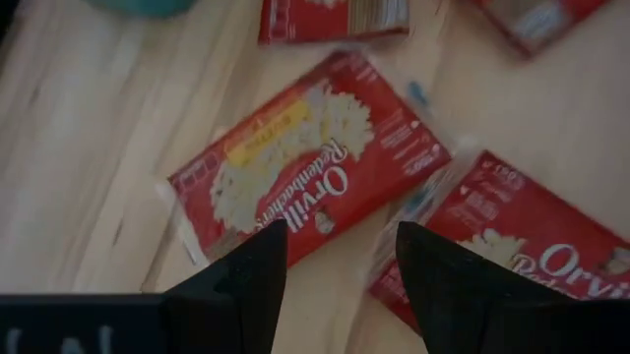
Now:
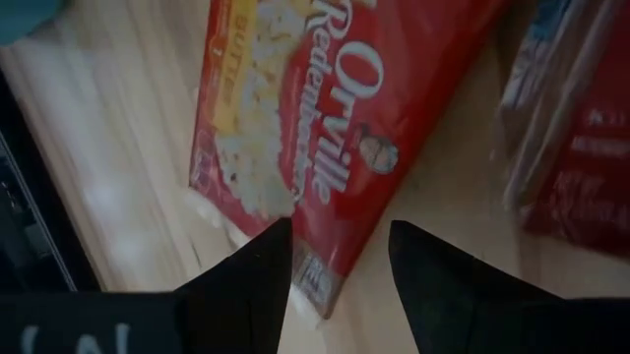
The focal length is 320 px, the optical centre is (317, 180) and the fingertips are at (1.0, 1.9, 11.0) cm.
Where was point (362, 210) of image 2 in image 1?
[298, 248]
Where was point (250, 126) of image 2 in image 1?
[255, 170]
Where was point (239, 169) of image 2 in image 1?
[227, 190]
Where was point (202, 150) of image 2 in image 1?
[204, 163]
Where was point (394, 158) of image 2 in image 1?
[330, 228]
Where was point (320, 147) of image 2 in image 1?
[294, 204]
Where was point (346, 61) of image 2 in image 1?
[331, 173]
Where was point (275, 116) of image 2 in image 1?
[275, 175]
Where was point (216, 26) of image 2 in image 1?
[268, 110]
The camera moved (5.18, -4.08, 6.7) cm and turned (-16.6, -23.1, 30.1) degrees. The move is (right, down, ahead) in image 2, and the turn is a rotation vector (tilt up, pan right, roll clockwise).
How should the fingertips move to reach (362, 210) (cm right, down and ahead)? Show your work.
Same point in image 1: (298, 248)
Lens distortion: small
Corrected for the turn = (298, 248) rotated by (16.6, 23.1, -30.1) degrees = (440, 124)
Parallax in y = 124 − 210 = -86 px
Pixels from centre = 124 − 180 = -56 px
Depth = (focal length × move down − pixels from centre × move ahead) / parallax = (320 × (-4.08) − (-56) × 6.7) / (-86) = (-1305.6 − (-375.2)) / (-86) = -930.4 / (-86) = 10.8 cm
Right of the camera = (x − centre x) × depth / focal length = (362 − 317) × 10.8 / 320 = 1.5 cm
Down from the camera = (y − centre y) × depth / focal length = (210 − 180) × 10.8 / 320 = 1.0 cm
From the fingertips = (right, down, depth) − fingertips = (1.5, 1.0, 10.8) − (1.0, 1.9, 11.0) = (0.5, -0.9, -0.2) cm
Between the fingers? yes
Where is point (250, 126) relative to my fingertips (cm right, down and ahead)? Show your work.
Same point in image 1: (255, 170)
Lens distortion: small
Corrected for the turn = (255, 170) rotated by (16.6, 23.1, -30.1) degrees = (359, 77)
Parallax in x = 359 − 250 = 109 px
Pixels from centre = 359 − 317 = 42 px
Depth = (focal length × move right − pixels from centre × move ahead) / parallax = (320 × 5.18 − 42 × 6.7) / 109 = (1657.6 − 281.4) / 109 = 1376.2 / 109 = 12.6 cm
Right of the camera = (x − centre x) × depth / focal length = (250 − 317) × 12.6 / 320 = -2.6 cm
Down from the camera = (y − centre y) × depth / focal length = (126 − 180) × 12.6 / 320 = -2.1 cm
From the fingertips = (right, down, depth) − fingertips = (-2.6, -2.1, 12.6) − (1.0, 1.9, 11.0) = (-3.6, -4.0, 1.6) cm
Between the fingers? no
